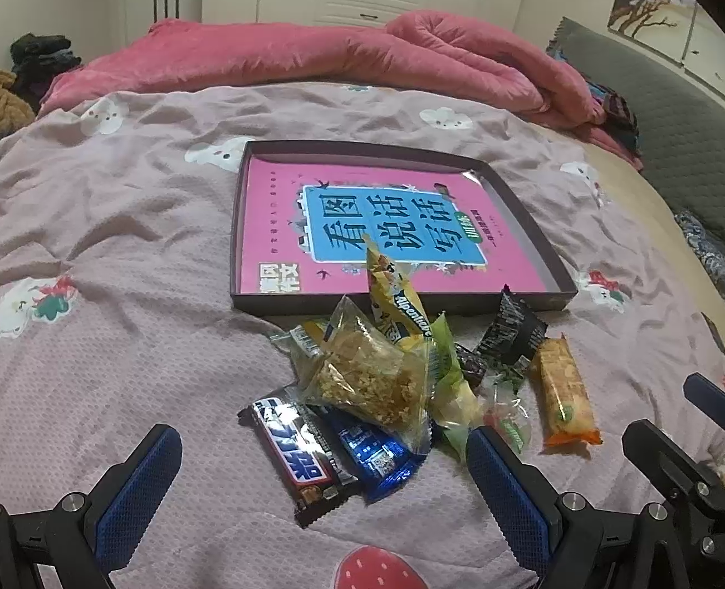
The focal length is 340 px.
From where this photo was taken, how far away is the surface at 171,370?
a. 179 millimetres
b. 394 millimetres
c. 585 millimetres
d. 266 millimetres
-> a
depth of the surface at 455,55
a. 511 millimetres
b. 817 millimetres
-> b
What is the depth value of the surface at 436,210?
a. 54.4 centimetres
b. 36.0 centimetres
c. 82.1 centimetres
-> b
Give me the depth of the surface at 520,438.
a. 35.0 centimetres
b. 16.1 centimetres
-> b
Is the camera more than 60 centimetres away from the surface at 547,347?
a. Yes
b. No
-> b
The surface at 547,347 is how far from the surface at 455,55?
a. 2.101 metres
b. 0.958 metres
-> b
